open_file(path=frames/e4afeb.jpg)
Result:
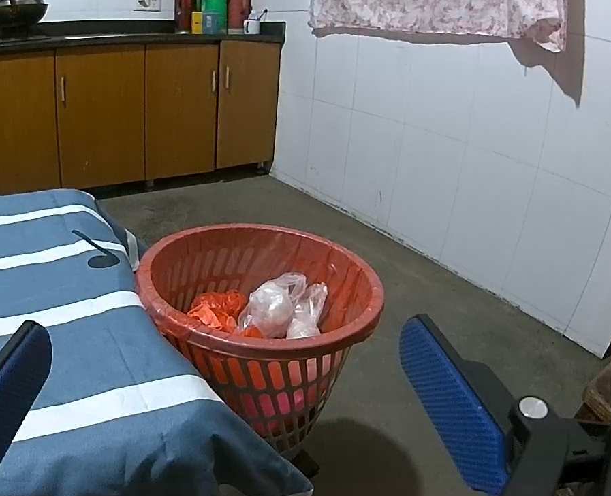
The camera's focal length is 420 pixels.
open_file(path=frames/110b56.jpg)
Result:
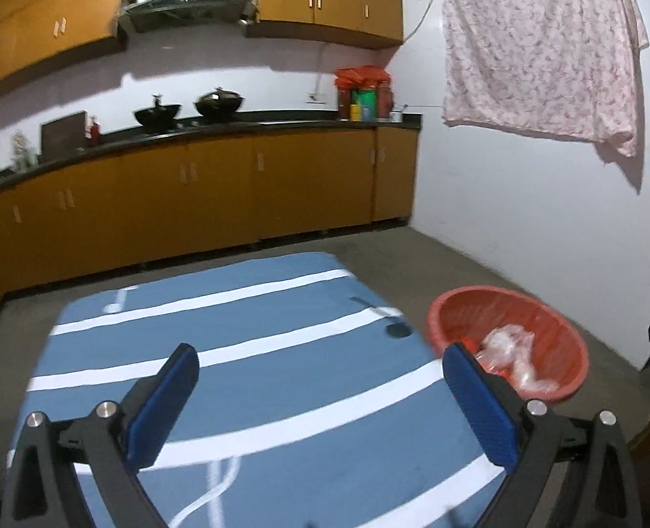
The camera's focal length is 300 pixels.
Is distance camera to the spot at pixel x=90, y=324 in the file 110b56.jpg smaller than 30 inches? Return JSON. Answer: {"value": true}
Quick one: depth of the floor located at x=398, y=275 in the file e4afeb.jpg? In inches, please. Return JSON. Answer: {"value_in": 59.7}
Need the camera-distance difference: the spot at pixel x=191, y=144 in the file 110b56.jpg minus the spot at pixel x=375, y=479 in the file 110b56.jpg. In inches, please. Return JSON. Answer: {"value_in": 46.1}
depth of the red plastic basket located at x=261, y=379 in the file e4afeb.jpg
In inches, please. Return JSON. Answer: {"value_in": 15.5}
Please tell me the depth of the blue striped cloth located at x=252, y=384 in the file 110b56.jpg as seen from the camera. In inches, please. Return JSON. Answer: {"value_in": 11.7}
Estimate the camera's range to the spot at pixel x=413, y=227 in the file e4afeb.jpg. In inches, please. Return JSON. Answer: {"value_in": 66.9}
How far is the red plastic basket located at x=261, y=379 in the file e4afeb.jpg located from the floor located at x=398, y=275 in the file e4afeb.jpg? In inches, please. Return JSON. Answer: {"value_in": 46.7}
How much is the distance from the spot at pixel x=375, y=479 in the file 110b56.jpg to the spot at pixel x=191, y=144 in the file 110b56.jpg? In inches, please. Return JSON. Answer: {"value_in": 63.5}
